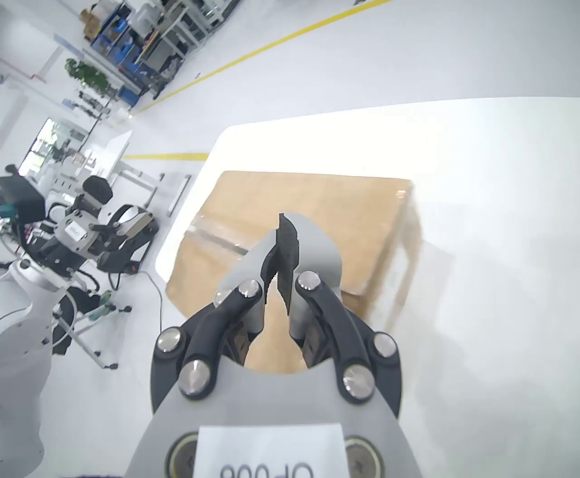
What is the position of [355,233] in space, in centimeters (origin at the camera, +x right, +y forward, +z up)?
(7.2, 20.6, 0.0)

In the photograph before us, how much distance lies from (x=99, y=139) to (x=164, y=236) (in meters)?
4.639

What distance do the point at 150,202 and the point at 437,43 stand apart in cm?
291.4

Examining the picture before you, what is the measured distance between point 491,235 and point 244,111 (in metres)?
2.233

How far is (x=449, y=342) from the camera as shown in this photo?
0.841 ft

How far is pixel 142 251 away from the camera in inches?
84.92

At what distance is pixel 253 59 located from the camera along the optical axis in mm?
2392

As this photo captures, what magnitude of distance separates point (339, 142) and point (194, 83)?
3943 mm

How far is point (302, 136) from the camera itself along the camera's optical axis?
552 millimetres

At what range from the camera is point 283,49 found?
81.69 inches

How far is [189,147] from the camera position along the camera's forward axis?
98.59 inches

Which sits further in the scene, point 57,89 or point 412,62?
point 57,89

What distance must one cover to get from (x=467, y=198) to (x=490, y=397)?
0.250 m

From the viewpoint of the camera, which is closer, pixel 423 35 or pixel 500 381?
pixel 500 381

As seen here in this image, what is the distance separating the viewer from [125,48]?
160.11 inches

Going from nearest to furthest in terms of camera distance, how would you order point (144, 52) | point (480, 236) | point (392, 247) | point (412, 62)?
point (392, 247) → point (480, 236) → point (412, 62) → point (144, 52)

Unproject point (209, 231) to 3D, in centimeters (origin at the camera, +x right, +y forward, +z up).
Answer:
(-11.4, 35.6, 0.2)

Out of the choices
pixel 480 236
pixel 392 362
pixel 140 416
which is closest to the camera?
pixel 392 362

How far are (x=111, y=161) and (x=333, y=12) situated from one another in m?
2.345

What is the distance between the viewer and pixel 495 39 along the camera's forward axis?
90.8cm

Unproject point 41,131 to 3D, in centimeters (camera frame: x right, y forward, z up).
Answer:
(-520.3, 438.8, 224.5)

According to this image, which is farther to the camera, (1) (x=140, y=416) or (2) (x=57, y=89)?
(2) (x=57, y=89)

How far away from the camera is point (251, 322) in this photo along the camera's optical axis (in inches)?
3.36
